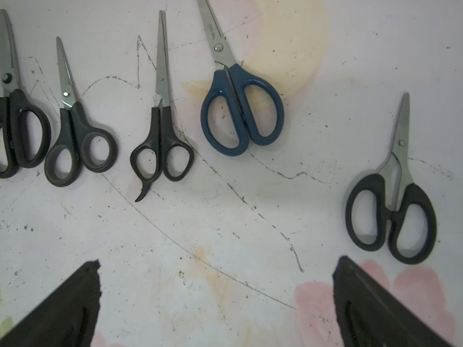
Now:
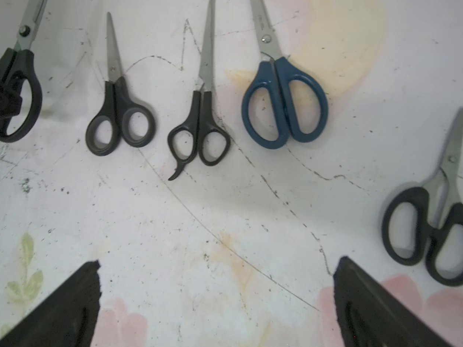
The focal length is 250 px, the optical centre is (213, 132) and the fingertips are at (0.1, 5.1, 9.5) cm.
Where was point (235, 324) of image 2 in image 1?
[216, 337]
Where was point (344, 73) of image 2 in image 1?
[295, 73]
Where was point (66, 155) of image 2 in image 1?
[27, 191]
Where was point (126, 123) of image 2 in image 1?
[87, 149]
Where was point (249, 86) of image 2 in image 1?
[206, 96]
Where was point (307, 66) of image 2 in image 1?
[260, 70]
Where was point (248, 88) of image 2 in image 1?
[206, 98]
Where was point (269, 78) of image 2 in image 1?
[225, 86]
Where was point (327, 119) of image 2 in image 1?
[284, 120]
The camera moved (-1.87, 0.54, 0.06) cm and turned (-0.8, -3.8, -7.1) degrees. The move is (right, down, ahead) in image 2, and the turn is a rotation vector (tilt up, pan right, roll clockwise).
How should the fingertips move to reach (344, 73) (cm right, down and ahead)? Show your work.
Match in image 1: (295, 73)
Lens distortion: small
Without the rotation = (295, 73) rotated by (0.8, 3.8, 7.1) degrees = (321, 80)
Parallax in x = 321 - 344 = -23 px
Pixels from centre = 321 - 213 = 108 px
Depth = (focal length * move right - pixels from centre * move ahead) / parallax = (250 * (-1.87) - 108 * 0.06) / (-23) = (-467.5 - 6.48) / (-23) = -473.98 / (-23) = 20.6 cm
Right of the camera ~ 10.8 cm
Down from the camera ~ -4.5 cm
From the fingertips = (right, down, depth) - fingertips = (10.8, -4.5, 20.6) - (0.1, 5.1, 9.5) = (10.7, -9.6, 11.1) cm
Between the fingers? no
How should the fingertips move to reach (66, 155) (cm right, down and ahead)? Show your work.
Match in image 1: (27, 191)
Lens distortion: small
Without the rotation = (27, 191) rotated by (0.8, 3.8, 7.1) degrees = (47, 163)
Parallax in x = 47 - 66 = -19 px
Pixels from centre = 47 - 213 = -166 px
Depth = (focal length * move right - pixels from centre * move ahead) / parallax = (250 * (-1.87) - (-166) * 0.06) / (-19) = (-467.5 - (-9.96)) / (-19) = -457.54 / (-19) = 24.1 cm
Right of the camera = (x - centre x) * depth / focal length = (66 - 213) * 24.1 / 250 = -14.2 cm
Down from the camera = (y - centre y) * depth / focal length = (155 - 132) * 24.1 / 250 = 2.2 cm
From the fingertips = (right, down, depth) - fingertips = (-14.2, 2.2, 24.1) - (0.1, 5.1, 9.5) = (-14.3, -2.9, 14.6) cm
Between the fingers? no
